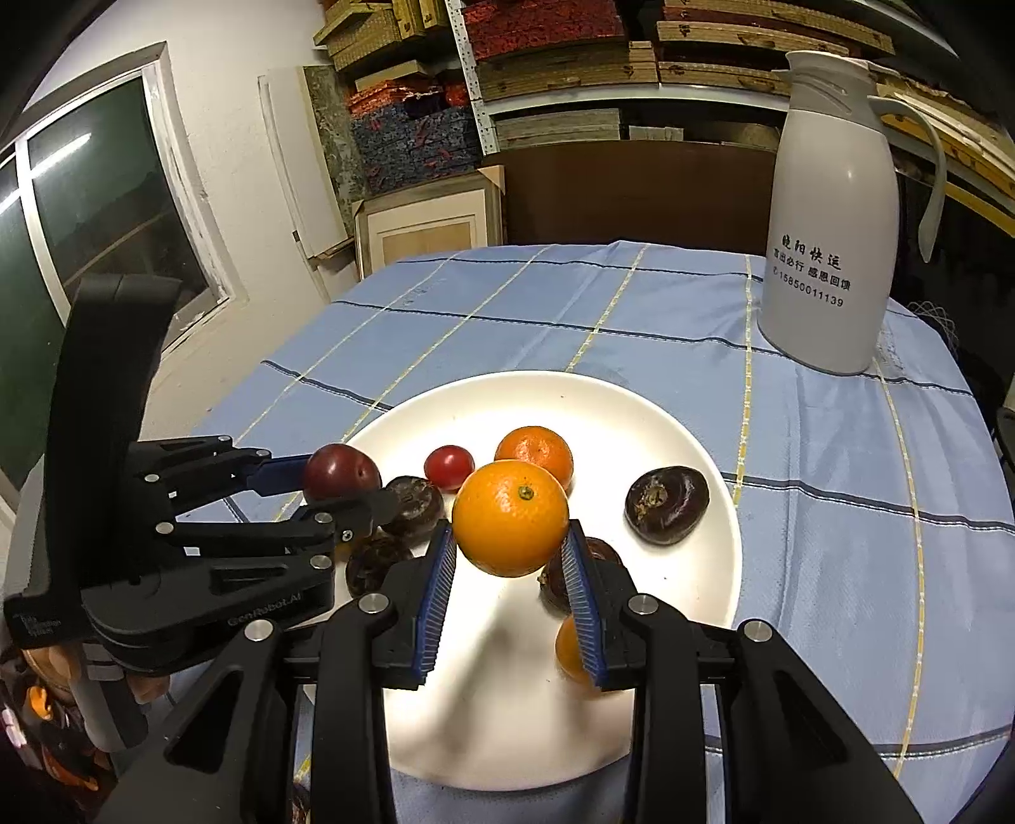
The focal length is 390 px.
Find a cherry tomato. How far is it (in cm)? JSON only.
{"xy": [449, 468], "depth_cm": 23.5}
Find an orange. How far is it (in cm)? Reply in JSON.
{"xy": [511, 517], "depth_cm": 10.3}
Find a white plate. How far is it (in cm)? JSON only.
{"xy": [692, 444], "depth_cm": 20.7}
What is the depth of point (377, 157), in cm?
119.9
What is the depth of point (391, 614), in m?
0.07
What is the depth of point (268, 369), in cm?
46.6
